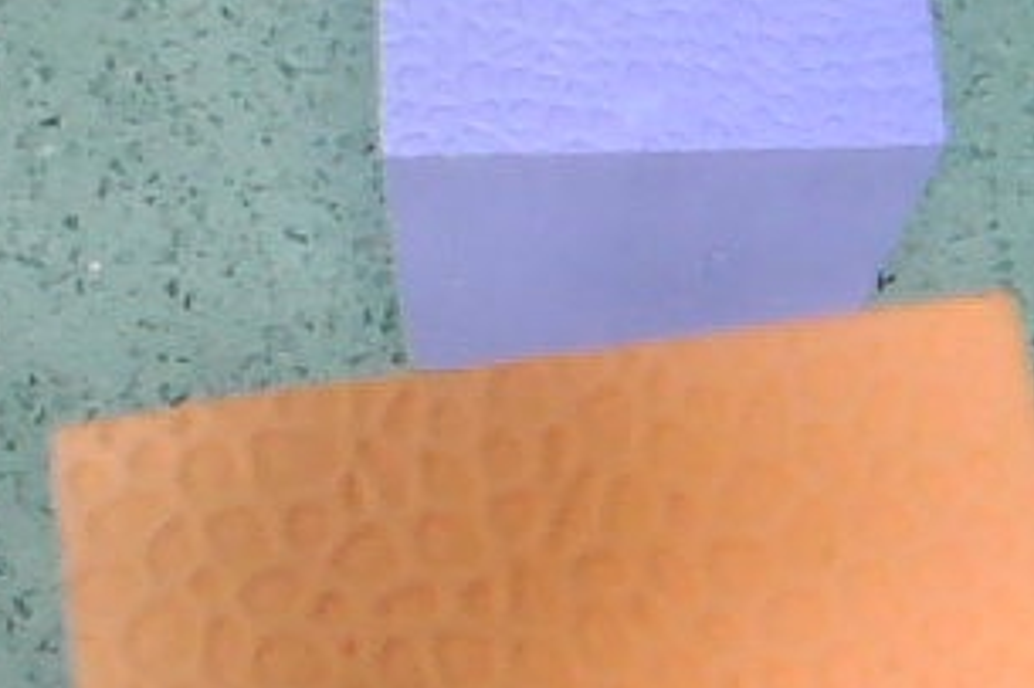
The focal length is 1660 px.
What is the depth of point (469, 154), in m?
0.172
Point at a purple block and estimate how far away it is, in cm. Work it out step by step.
Location: (659, 72)
Opposite edges: (382, 33), (927, 9)
Span in the image = sqrt((927 - 382)**2 + (33 - 9)**2) = 546 px
True span ~ 5.9 cm
Depth = focal length * true span / span in the image = 1660 * 5.9 / 546 = 17.9 cm
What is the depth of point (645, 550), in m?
0.098
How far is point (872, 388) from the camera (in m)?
0.101
